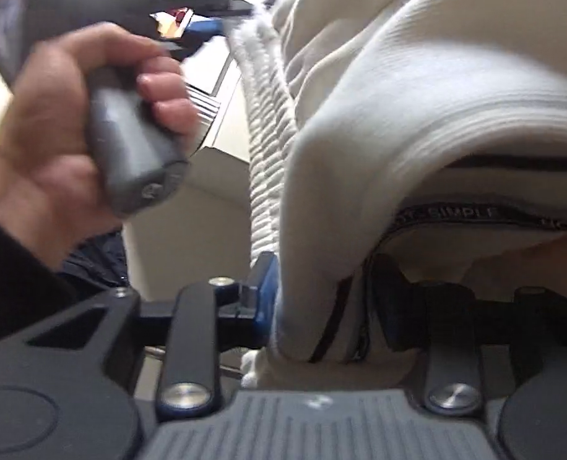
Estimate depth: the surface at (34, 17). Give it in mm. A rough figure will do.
It's about 214 mm away.
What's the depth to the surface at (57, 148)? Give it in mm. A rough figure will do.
Around 214 mm.
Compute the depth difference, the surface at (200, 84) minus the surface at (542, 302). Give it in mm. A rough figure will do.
It's 932 mm deeper.
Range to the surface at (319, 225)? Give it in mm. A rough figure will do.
Close to 85 mm.
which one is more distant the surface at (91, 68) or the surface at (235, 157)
The surface at (235, 157) sits farther back.
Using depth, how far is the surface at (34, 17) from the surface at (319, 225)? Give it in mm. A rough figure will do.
229 mm or so.
